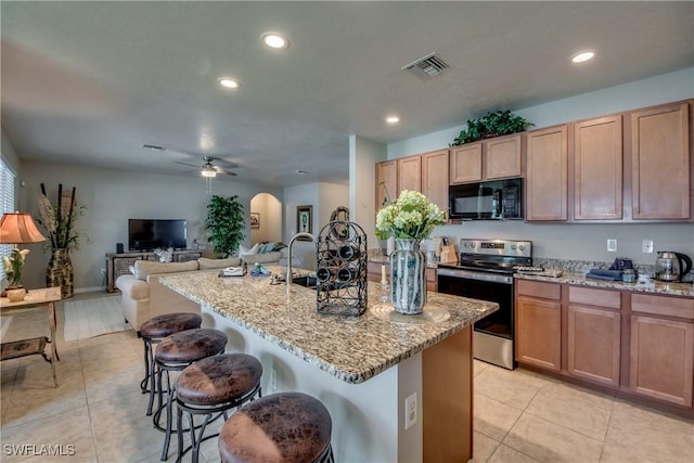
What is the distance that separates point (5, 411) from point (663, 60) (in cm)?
574

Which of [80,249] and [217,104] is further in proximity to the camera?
[80,249]

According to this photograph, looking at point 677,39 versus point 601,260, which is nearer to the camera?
point 677,39

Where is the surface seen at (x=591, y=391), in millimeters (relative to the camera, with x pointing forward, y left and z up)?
(2539, -2079, -1365)

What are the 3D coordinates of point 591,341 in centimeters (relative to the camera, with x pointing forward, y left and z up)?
(249, -204, -91)

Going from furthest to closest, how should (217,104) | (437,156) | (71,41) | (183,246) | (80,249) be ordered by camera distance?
1. (183,246)
2. (80,249)
3. (437,156)
4. (217,104)
5. (71,41)

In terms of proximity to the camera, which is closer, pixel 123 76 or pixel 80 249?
pixel 123 76

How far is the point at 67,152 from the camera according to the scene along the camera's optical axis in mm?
5035

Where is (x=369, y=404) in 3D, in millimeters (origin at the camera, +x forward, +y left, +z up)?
(1315, -98, -764)

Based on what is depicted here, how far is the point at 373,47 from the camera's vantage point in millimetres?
2139

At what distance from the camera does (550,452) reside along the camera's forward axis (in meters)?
1.86

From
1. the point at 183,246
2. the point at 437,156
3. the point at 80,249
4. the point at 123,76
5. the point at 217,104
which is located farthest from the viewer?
the point at 183,246

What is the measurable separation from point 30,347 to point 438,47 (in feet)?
14.1

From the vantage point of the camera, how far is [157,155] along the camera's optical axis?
530 centimetres

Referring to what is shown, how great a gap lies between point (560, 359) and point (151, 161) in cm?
690

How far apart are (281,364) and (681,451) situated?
8.38 feet

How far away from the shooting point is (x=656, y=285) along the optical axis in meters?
2.26

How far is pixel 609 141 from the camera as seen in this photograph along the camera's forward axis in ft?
8.47

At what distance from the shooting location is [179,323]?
2.22 meters

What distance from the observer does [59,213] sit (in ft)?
19.1

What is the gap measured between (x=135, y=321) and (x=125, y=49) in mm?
2997

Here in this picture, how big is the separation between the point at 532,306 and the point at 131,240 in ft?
25.2

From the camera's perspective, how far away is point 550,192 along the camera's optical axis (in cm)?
291
